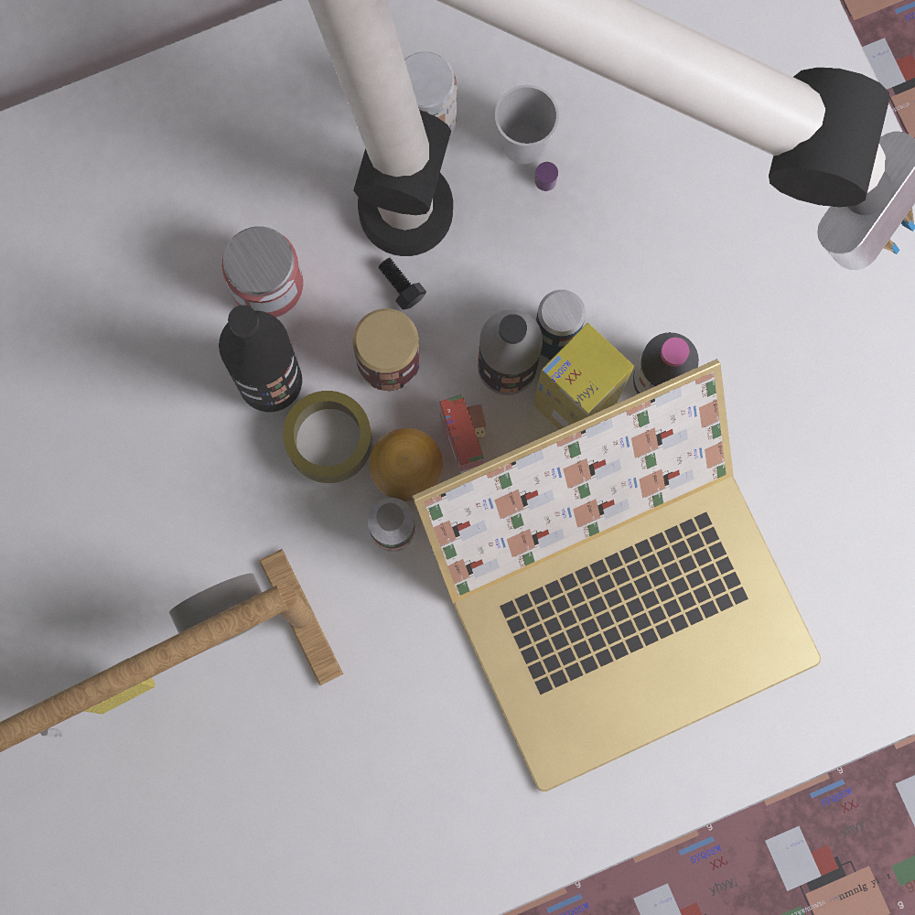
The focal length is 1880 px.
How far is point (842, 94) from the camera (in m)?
1.592
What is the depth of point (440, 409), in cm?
214.7
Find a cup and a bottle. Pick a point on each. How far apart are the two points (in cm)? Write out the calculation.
Cup: pixel (525, 122), depth ≈ 224.9 cm
Bottle: pixel (260, 359), depth ≈ 198.8 cm
Gap across the image ≈ 41.5 cm
Depth gap = 224.9 - 198.8 = 26.1 cm
Straight-line distance = √(gap across the image² + depth gap²) = √(41.5² + 26.1²) = 49.0 cm
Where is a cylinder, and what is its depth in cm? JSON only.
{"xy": [546, 176], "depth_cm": 221.7}
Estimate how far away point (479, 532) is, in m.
2.064
